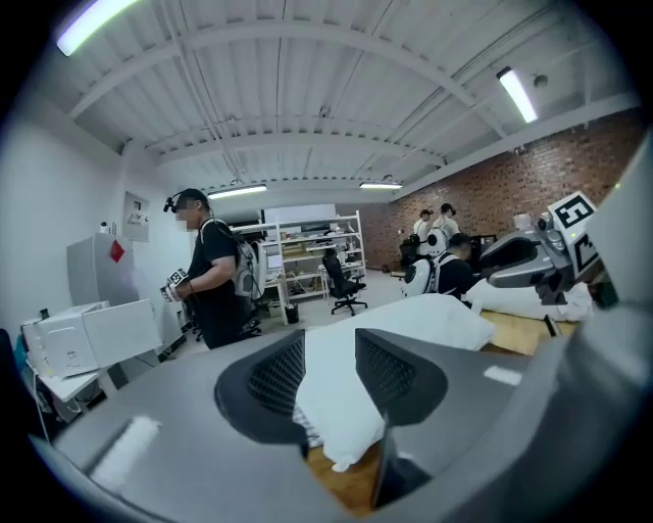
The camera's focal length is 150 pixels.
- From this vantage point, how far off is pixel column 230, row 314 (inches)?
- Close to 33.9 inches.
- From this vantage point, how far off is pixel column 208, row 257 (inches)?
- Close to 30.5 inches.
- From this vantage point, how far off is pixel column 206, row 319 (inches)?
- Close to 31.1 inches.
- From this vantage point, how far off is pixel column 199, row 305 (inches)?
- Close to 30.8 inches.
